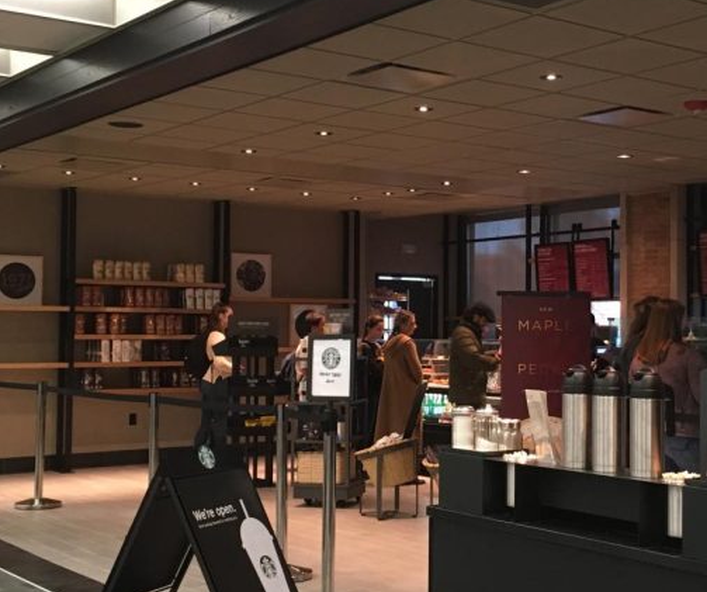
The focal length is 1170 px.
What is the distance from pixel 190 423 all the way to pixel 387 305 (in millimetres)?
2984

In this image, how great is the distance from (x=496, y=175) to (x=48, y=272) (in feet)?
15.9

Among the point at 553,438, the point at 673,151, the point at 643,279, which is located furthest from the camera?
the point at 643,279

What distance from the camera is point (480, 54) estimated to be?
20.3 ft

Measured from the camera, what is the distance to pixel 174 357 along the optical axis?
42.1 feet

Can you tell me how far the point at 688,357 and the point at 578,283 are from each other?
7077mm

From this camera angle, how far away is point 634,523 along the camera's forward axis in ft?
10.5

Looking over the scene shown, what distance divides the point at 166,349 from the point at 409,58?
23.6 ft

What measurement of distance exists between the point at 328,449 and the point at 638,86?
2.99 metres

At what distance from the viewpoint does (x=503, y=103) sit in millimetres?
7444

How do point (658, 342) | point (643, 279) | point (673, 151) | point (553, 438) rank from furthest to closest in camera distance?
point (643, 279), point (673, 151), point (658, 342), point (553, 438)

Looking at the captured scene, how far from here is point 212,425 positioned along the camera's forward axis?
28.5ft

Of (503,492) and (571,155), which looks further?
(571,155)

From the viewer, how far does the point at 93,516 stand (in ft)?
29.2

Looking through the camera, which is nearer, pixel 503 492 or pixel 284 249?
pixel 503 492

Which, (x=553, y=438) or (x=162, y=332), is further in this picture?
(x=162, y=332)

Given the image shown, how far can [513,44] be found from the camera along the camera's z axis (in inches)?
234

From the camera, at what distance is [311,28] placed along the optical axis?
15.6ft

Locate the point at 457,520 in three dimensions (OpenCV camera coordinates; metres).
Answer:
(0.32, 0.69, 3.60)

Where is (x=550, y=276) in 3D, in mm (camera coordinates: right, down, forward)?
(2286, -229, 13455)

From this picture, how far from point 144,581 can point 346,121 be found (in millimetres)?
3787

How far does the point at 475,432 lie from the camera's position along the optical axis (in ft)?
11.9

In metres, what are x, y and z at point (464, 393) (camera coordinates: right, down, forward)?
(0.88, 0.77, 9.20)
